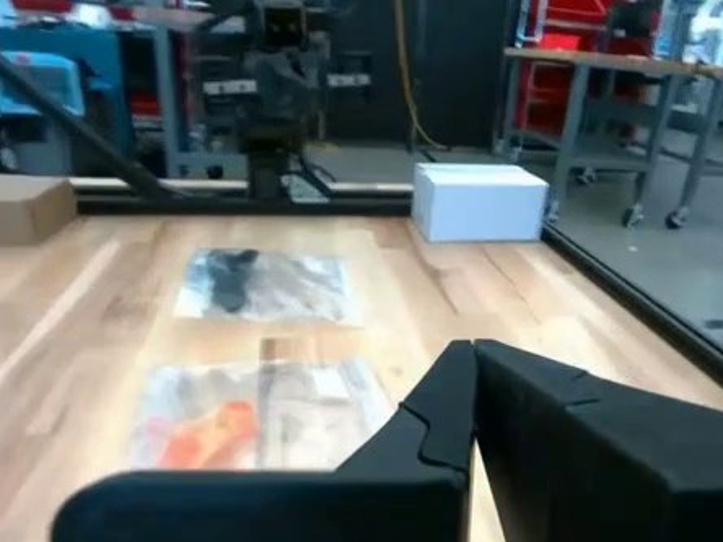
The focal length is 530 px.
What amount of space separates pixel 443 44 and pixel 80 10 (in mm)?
2487

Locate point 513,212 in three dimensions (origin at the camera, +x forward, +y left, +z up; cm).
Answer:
(67.0, -20.0, 7.7)

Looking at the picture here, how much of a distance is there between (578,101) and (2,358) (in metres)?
3.314

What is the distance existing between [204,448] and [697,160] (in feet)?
11.883

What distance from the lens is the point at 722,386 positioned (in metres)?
0.390

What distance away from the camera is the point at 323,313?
48.6 centimetres

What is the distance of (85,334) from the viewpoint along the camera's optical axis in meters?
0.442

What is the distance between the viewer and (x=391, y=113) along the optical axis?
13.353ft

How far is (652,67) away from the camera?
2.908 m

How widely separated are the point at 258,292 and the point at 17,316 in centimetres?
19.4

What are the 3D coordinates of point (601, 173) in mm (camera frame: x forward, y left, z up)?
(4367, -2092, 852)

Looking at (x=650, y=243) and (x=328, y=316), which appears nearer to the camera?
(x=328, y=316)

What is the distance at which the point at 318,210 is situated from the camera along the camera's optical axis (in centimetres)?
74.8

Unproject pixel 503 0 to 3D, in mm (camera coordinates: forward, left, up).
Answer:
(3874, -1084, 2052)

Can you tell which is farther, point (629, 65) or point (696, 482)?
point (629, 65)

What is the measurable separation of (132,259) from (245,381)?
0.886 feet

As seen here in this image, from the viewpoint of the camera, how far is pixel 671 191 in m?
3.615

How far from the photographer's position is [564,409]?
2.34 inches

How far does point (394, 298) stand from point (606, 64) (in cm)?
309.7

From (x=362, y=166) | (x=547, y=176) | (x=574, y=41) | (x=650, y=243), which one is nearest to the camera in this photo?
(x=650, y=243)

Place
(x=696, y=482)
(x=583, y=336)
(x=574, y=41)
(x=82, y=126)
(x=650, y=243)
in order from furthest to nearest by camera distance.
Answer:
1. (x=574, y=41)
2. (x=650, y=243)
3. (x=82, y=126)
4. (x=583, y=336)
5. (x=696, y=482)

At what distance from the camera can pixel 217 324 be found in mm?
463

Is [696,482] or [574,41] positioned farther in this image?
[574,41]
